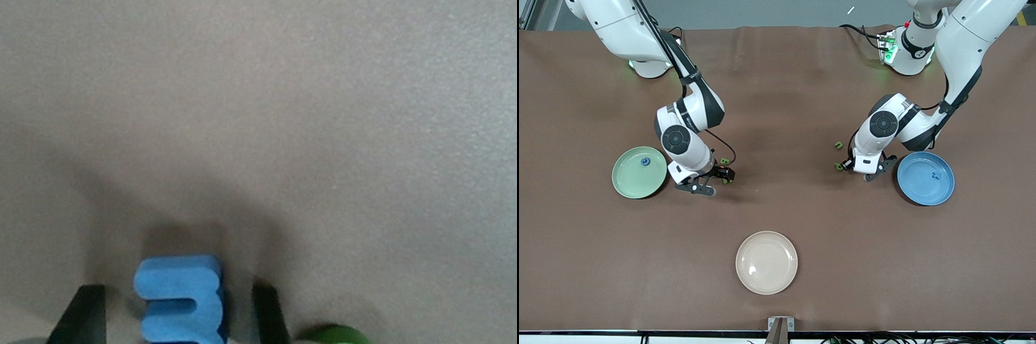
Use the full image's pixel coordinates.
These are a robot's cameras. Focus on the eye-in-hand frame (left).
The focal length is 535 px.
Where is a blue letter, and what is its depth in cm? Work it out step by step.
Location: (177, 318)
Endpoints: (140, 322), (225, 316)
Size in the image = √((225 - 140)² + (322 - 316)²) = 85 px
Physical size ≈ 2.4 cm
Distance from the camera = focal length · physical size / size in the image = 535 · 2.4 / 85 = 15.1 cm
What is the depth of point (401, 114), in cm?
13.9
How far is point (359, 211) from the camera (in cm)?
14.6
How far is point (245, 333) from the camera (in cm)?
15.8
